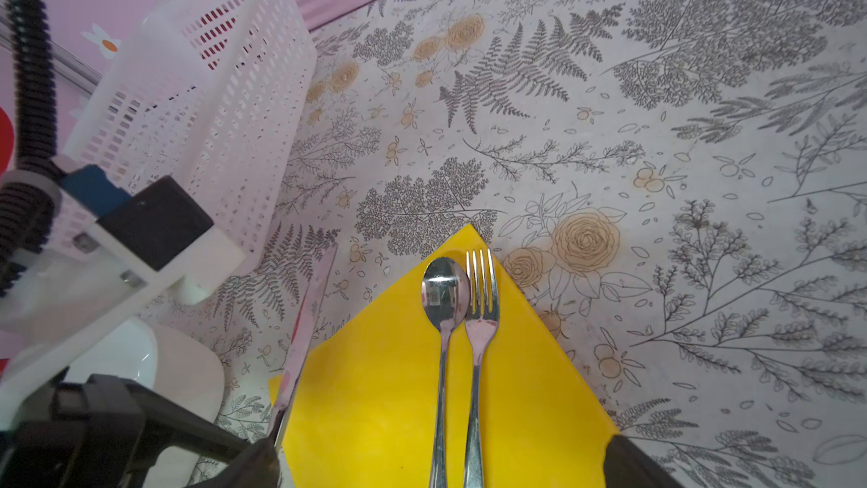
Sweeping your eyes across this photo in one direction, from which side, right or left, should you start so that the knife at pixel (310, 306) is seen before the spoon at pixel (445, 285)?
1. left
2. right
1
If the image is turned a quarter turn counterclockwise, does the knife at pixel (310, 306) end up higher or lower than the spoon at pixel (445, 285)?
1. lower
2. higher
1
